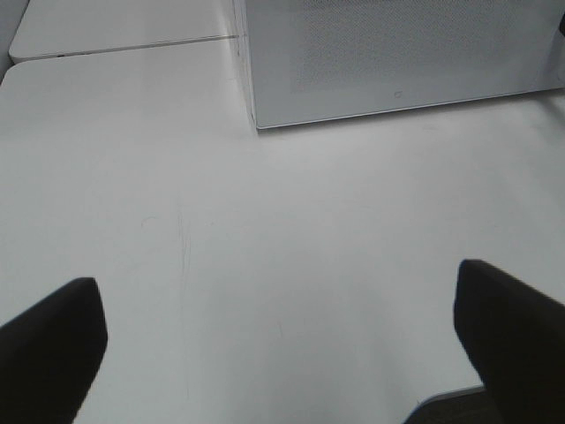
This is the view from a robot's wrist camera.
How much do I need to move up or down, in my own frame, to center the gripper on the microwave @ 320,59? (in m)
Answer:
up by 0.040 meters
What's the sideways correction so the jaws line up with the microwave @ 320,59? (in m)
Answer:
right by 0.048 meters
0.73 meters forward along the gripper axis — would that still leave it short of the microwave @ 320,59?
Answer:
no
